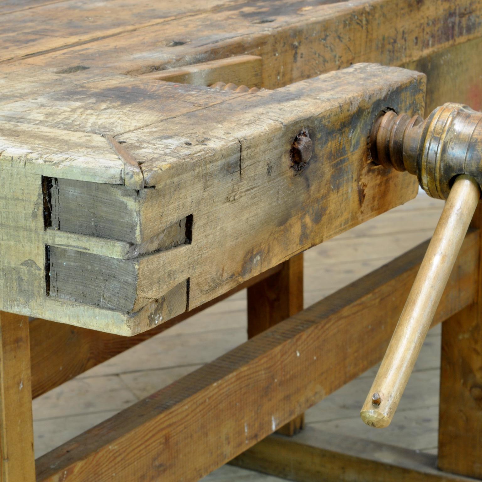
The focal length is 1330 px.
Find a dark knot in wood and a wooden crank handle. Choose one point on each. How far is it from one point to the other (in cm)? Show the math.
Dark knot in wood: at (301, 150), depth ≈ 101.7 cm
Wooden crank handle: at (422, 304), depth ≈ 99.0 cm
Offset in the image plane ≈ 14.7 cm
Depth offset = 101.7 - 99.0 = 2.7 cm
Total distance = √(offset in the image plane² + depth offset²) = √(14.7² + 2.7²) = 14.9 cm
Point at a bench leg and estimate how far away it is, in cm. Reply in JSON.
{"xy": [276, 309], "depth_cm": 195.4}
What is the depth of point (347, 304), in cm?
154.4
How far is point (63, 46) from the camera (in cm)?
122.2
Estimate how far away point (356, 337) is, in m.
1.562
